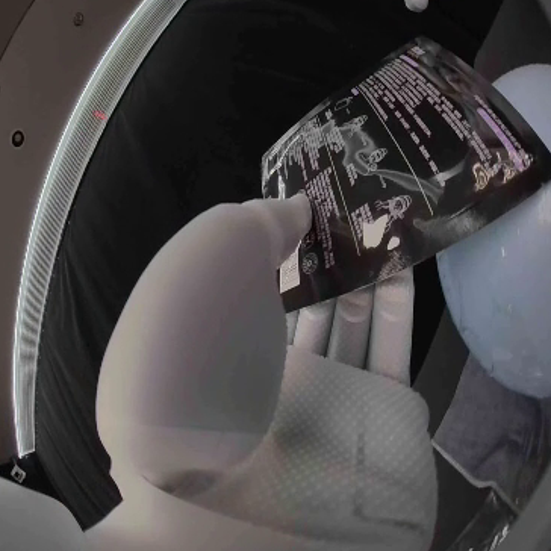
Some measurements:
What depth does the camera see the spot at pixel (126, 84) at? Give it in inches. 32.1in.
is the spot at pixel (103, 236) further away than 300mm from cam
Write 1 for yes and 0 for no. 1
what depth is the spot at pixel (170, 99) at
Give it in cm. 76.4cm.
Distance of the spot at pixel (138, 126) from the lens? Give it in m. 0.791m.
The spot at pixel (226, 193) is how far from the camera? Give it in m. 0.694m.
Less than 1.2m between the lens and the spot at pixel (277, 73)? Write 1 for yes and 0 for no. 1
